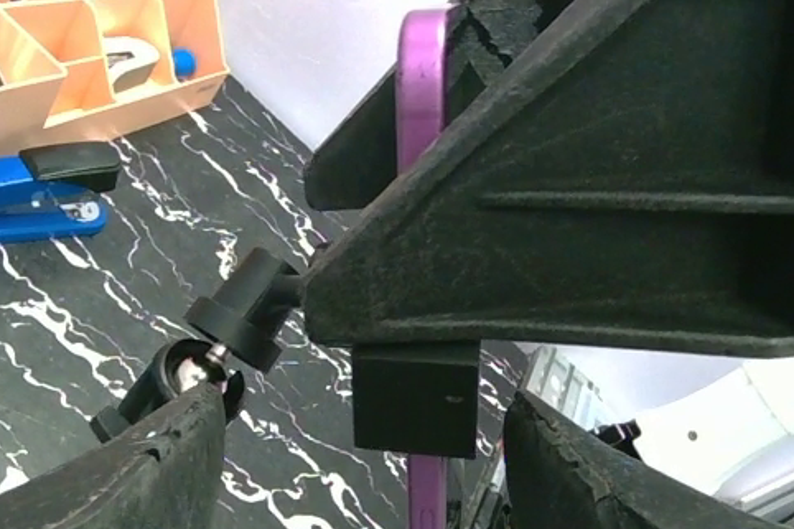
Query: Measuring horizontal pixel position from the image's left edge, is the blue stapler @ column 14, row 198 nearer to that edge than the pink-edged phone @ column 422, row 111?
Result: yes
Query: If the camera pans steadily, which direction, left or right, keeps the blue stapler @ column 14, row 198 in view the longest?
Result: left
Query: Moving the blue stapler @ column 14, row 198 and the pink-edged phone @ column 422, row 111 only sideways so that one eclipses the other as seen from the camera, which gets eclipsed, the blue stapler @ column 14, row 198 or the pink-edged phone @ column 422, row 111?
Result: the blue stapler
